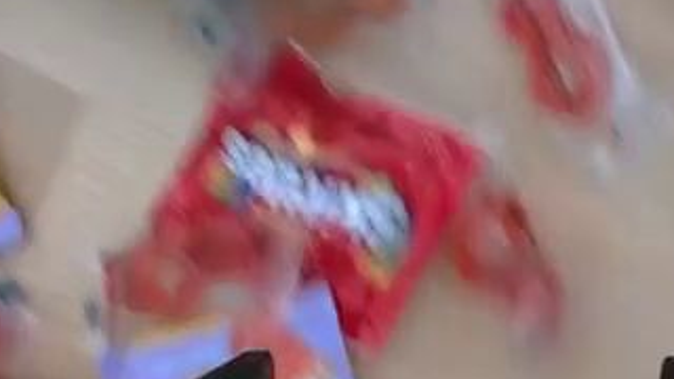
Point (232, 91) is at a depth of 8 in.
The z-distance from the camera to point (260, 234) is 8 in.
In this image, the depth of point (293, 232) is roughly 8 in.
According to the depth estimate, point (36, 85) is 9 in from the camera.
